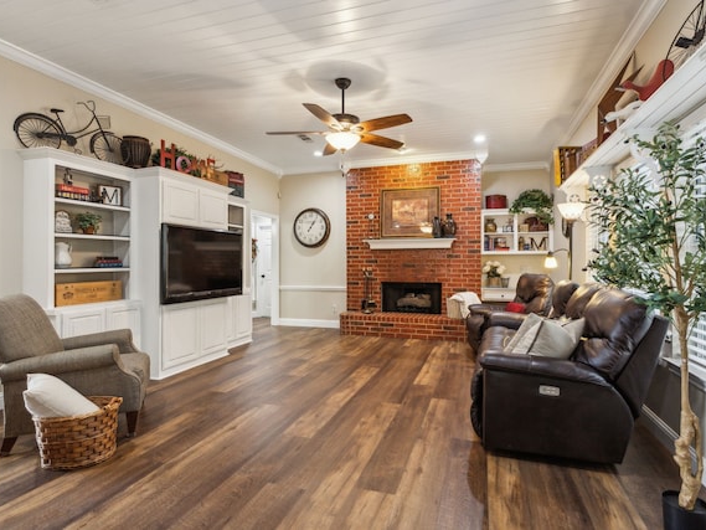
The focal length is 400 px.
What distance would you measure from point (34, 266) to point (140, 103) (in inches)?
78.2

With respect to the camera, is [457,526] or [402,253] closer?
[457,526]

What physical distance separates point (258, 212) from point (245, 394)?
3779mm

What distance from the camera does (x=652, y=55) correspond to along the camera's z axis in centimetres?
258

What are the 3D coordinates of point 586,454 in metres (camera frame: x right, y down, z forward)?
(1.27, 1.04, 2.16)

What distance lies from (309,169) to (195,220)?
9.80 feet

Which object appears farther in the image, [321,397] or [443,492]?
[321,397]

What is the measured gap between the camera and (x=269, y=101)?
4117 mm

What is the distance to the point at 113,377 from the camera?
2.58m

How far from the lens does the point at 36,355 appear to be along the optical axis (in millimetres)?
2583

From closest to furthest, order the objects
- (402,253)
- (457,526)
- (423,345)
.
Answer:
(457,526)
(423,345)
(402,253)

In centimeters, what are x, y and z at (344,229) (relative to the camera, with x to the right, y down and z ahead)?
(-15, -62, 692)

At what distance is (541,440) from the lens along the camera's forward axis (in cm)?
222

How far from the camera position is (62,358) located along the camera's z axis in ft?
8.12

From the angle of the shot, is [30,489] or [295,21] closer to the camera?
[30,489]

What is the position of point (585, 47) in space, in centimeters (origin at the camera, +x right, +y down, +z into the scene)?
(178, -166, 303)

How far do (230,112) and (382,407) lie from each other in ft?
11.4

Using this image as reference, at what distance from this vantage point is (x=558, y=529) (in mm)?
1687

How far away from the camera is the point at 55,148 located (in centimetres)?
339

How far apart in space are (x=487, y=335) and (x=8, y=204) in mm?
4153

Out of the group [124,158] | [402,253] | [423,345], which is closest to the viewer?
[124,158]

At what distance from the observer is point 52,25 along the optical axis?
2.87 metres

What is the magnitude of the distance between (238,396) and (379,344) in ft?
8.15
